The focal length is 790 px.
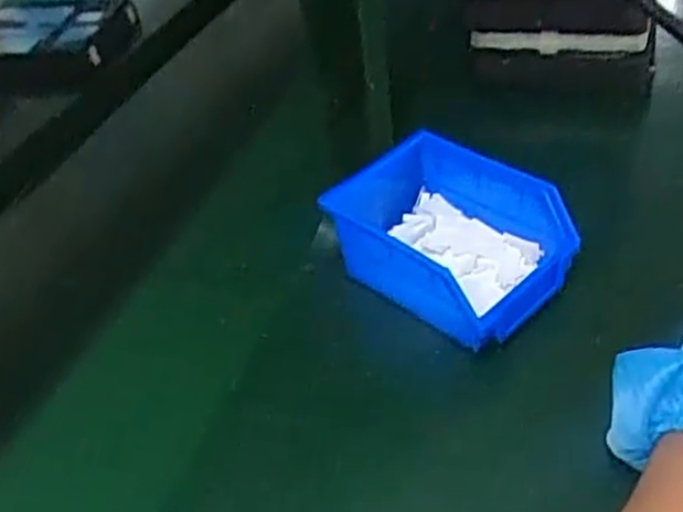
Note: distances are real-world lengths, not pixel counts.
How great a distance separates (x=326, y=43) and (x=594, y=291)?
1.278 ft

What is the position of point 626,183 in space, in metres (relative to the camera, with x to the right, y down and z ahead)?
(0.278, -0.071, 0.765)

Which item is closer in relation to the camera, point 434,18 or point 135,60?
point 434,18

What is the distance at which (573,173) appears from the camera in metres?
0.75

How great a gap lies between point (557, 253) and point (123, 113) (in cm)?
41.8

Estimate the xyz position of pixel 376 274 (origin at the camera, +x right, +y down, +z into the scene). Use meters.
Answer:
(0.024, 0.012, 0.535)

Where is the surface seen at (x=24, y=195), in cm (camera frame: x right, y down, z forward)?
(-31.5, -6.0, 79.7)

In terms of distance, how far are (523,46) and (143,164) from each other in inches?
14.89

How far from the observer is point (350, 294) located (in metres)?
0.56

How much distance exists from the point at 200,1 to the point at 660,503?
81.7 centimetres

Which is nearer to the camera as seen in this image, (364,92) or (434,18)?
(434,18)

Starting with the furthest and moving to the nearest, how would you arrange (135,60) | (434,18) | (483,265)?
1. (135,60)
2. (434,18)
3. (483,265)

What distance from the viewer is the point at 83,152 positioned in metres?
0.76

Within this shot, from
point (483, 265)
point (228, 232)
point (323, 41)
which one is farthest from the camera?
point (228, 232)

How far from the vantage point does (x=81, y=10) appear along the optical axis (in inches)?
37.19

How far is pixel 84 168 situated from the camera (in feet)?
2.53

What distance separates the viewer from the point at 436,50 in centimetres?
74.9

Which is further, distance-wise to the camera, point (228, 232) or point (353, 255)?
point (228, 232)

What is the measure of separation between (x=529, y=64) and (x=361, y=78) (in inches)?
6.65

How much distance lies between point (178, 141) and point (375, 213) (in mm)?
308

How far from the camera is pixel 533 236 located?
1.719ft

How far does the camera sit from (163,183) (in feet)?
2.71

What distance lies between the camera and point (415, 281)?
0.50 metres
